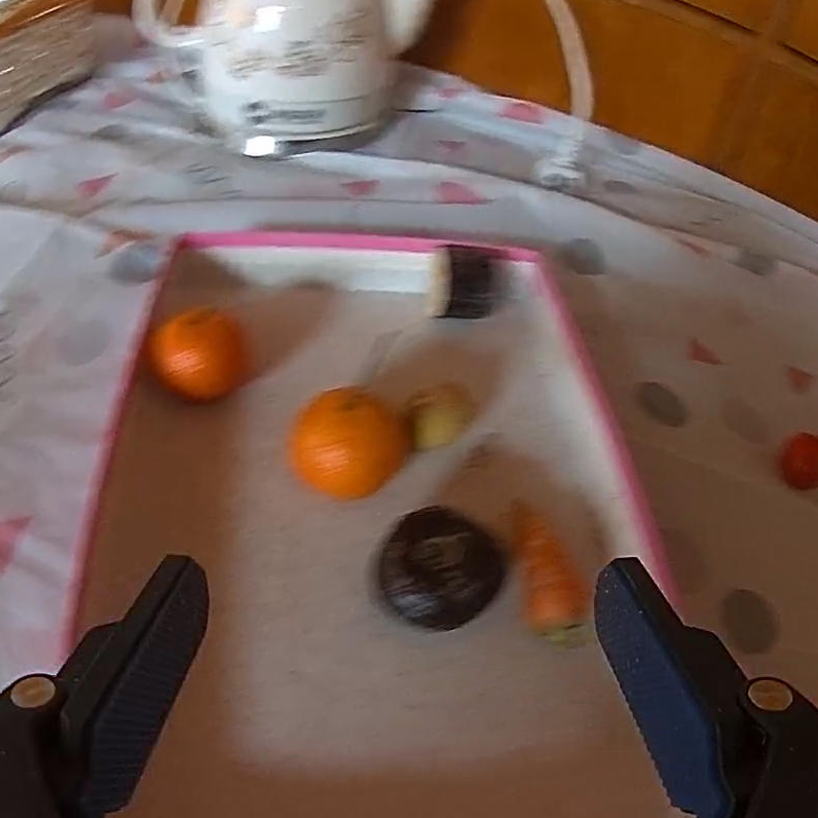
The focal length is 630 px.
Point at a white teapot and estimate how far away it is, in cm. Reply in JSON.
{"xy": [301, 38], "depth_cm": 36.8}
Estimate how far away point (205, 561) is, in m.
0.21
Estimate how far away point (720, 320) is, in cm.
36.7
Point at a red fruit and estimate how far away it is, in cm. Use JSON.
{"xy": [806, 457], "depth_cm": 27.2}
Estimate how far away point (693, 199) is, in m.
0.47
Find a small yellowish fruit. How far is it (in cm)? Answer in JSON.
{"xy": [441, 416], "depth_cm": 24.3}
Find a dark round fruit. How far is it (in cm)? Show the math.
Position in the image: (438, 568)
Edge pixels: (387, 536), (489, 604)
Size in pixels = √((489 - 387)² + (604 - 536)²) = 123 px
Actual size ≈ 3.9 cm
Distance from the camera = focal length × actual size / size in pixels = 630 × 3.9 / 123 = 20.0 cm
